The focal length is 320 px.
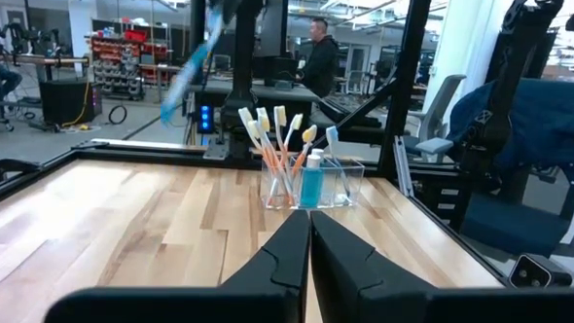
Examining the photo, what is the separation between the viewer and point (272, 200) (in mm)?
482

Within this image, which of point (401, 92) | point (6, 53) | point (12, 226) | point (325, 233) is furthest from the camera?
point (6, 53)

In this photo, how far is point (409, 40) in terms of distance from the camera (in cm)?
66.9

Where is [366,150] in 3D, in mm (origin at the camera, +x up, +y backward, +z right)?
(27, -773, 192)

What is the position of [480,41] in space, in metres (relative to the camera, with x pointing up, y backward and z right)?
(1.107, -2.938, 1.779)

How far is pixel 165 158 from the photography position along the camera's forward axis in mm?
580

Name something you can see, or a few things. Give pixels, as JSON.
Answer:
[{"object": "clear cup", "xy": [328, 184]}, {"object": "orange-and-white brushes", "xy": [282, 151]}]

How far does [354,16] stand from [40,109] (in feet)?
11.794

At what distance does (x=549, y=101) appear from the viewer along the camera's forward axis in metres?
0.954

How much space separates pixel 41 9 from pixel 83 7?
1.345ft

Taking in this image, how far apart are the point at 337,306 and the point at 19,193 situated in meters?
0.520

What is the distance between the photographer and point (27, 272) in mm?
297

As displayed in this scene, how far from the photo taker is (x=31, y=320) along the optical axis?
25.3 cm

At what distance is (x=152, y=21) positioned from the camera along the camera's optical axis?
139.41 inches

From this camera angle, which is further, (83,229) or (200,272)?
(83,229)

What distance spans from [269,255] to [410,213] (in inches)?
19.54

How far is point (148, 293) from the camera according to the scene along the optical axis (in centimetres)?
3.5

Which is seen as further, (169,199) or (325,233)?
(169,199)
